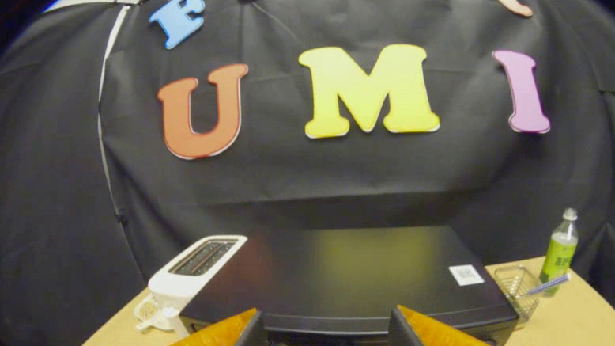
Input: depth from camera for the white slot toaster near (194, 271)
Tell me briefly.
Output: About 332 mm from the camera.
Input: i need the depth for the surface at (352, 298)
Tell me briefly.
Output: It's about 205 mm away.
Input: Which lies at a shorter distance from the camera: the black toaster oven near (345, 273) or the surface at (214, 262)? Tell me briefly.
Output: The black toaster oven near (345, 273) is closest.
Input: Please identify which of the surface at (299, 172) and the surface at (347, 252) is nearest the camera. Tell me briefly.
Output: Going with the surface at (347, 252).
Input: which one is more distant the surface at (203, 268) or the surface at (429, 246)
Tell me briefly.
Output: the surface at (203, 268)
Input: What depth does the camera see the surface at (496, 222) at? Tell me briefly.
Output: It's roughly 559 mm from the lens.
Input: Measure the straight-line distance from the surface at (429, 246) to the white slot toaster near (194, 271). Tell me briefly.
Output: approx 343 mm
